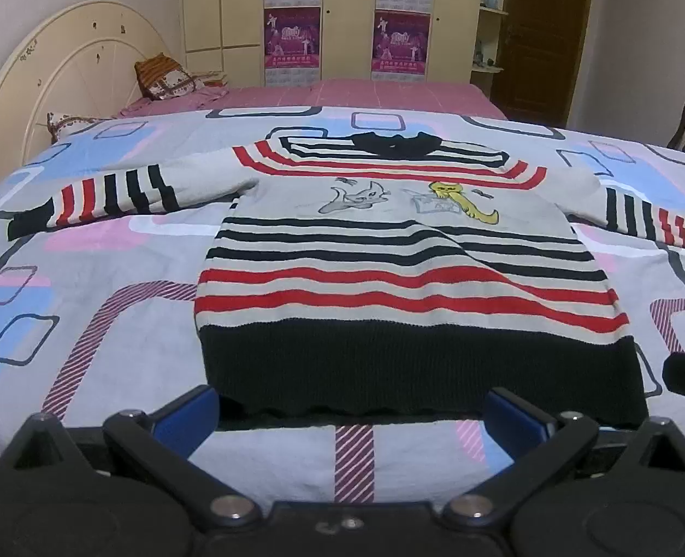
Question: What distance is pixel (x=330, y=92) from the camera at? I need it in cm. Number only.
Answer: 188.2

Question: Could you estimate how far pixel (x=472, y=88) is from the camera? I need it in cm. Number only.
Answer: 212.6

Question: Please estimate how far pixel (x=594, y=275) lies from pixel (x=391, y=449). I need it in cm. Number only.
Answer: 30.1

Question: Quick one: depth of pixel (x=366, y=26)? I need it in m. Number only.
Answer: 2.370

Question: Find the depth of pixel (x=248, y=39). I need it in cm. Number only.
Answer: 239.0

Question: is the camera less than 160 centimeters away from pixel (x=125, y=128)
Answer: Yes

